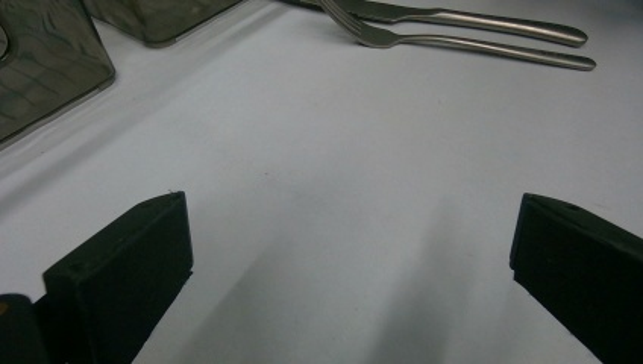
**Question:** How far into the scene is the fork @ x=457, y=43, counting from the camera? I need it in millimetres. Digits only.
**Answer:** 210

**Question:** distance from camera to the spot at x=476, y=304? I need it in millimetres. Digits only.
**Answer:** 116

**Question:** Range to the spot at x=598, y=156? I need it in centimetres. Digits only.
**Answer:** 16.5

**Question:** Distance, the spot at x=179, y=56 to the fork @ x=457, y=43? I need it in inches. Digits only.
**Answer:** 6.7

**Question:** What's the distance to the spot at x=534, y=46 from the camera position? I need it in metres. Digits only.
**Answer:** 0.225

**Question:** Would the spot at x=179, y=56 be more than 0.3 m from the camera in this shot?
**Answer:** no

